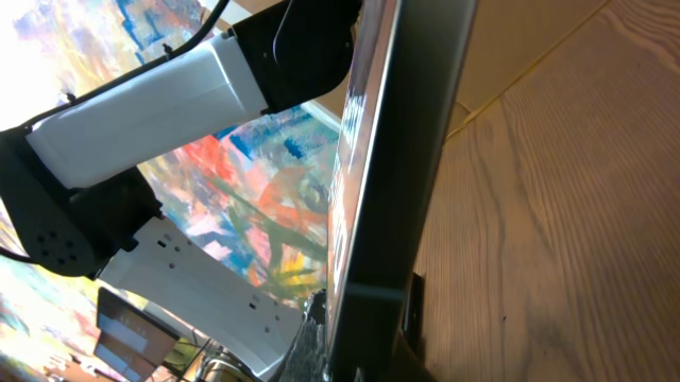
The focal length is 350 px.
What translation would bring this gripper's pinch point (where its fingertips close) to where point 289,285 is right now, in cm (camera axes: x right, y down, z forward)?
(-18.6, 34.6, 126.6)

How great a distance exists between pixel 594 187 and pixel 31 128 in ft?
1.679

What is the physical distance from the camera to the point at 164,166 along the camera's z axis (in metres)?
1.116

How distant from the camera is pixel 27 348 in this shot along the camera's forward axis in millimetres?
2808

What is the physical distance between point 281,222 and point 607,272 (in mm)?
944

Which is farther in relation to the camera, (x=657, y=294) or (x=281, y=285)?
(x=281, y=285)

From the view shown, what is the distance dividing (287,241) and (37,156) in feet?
3.196

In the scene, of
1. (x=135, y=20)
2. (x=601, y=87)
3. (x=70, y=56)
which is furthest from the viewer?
(x=70, y=56)

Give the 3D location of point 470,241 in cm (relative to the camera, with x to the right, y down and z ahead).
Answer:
(19.4, 7.6, 50.1)

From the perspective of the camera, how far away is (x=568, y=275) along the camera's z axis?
1.094ft

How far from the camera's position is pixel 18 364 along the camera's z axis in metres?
3.124

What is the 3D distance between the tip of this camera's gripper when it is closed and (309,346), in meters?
0.030

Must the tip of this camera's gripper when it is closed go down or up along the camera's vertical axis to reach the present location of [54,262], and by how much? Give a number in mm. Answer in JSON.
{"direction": "down", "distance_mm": 23}

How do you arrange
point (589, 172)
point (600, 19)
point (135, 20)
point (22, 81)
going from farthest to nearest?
point (22, 81) → point (135, 20) → point (600, 19) → point (589, 172)

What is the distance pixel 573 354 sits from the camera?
0.939ft

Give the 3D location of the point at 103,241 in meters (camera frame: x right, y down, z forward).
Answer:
(-0.191, 0.043, 0.281)

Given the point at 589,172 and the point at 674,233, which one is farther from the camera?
the point at 589,172

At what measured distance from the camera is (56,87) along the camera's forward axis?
0.993 metres

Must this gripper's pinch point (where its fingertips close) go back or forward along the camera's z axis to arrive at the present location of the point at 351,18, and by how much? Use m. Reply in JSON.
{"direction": "forward", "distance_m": 0.100}

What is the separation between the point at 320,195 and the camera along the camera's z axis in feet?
3.382

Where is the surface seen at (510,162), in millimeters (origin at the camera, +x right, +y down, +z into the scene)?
(268, -41, 530)

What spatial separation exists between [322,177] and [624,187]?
2.380 ft

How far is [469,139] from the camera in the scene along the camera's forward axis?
70.5cm

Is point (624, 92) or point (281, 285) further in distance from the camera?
point (281, 285)

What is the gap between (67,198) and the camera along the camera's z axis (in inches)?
10.21

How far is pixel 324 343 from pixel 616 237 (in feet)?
1.177

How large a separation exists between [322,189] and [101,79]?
2.226ft
